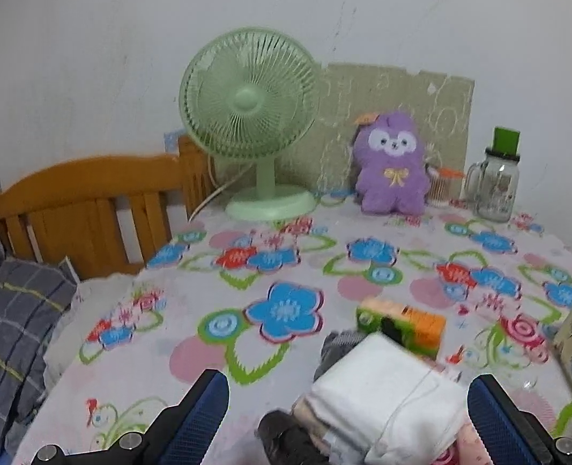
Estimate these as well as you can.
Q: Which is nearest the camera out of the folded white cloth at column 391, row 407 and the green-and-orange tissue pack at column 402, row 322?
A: the folded white cloth
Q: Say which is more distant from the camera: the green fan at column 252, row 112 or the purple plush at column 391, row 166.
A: the purple plush
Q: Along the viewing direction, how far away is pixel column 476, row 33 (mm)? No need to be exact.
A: ~540 millimetres
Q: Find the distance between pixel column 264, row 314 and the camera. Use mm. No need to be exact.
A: ~339 millimetres
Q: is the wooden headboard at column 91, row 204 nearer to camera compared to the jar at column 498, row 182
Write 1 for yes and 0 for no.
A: 0
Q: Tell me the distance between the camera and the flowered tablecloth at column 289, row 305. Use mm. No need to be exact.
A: ~349 millimetres
